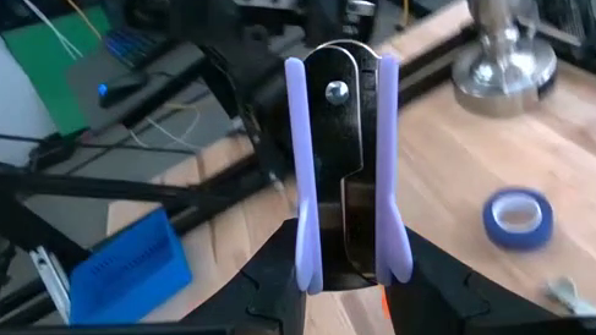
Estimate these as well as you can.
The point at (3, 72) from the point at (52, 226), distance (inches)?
Approximately 119.7 inches.

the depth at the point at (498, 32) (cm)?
That's 47.4 centimetres.

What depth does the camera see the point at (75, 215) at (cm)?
191.2 centimetres.

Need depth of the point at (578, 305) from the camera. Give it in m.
Estimated at 0.308 metres.

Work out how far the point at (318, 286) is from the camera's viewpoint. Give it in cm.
9.4 centimetres, roughly.

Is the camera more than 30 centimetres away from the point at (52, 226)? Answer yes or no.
Yes.

